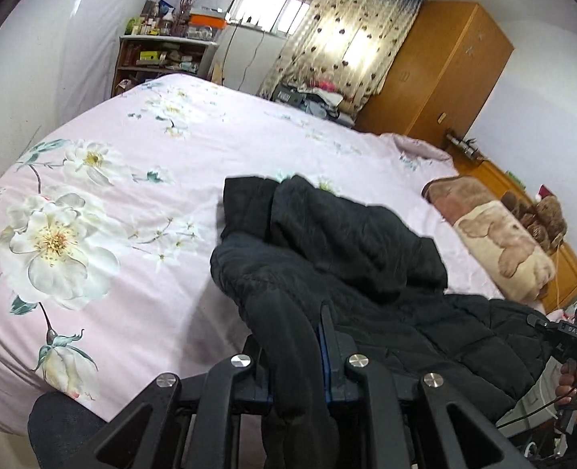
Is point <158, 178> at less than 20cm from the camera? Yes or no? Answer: No
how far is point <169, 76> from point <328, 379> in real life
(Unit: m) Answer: Just about 1.320m.
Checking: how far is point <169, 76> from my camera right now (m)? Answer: The camera is 0.922m from point <169, 76>.
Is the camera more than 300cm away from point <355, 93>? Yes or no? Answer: No
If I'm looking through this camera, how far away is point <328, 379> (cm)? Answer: Approximately 6.9cm.
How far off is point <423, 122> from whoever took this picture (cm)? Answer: Somewhere near 144.9cm.
